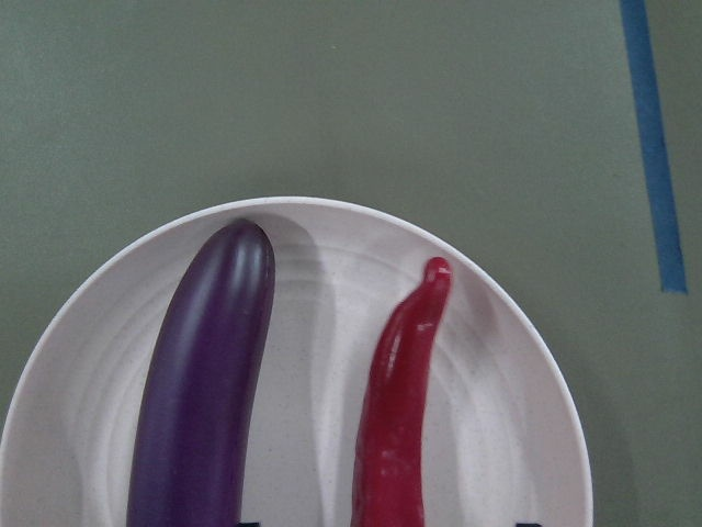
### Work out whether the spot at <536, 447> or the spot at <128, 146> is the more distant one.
the spot at <128, 146>

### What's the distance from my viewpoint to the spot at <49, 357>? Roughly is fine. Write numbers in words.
eight inches

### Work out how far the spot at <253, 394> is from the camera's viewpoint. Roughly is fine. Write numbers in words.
eight inches

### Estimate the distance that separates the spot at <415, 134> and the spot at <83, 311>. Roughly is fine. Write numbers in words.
six inches

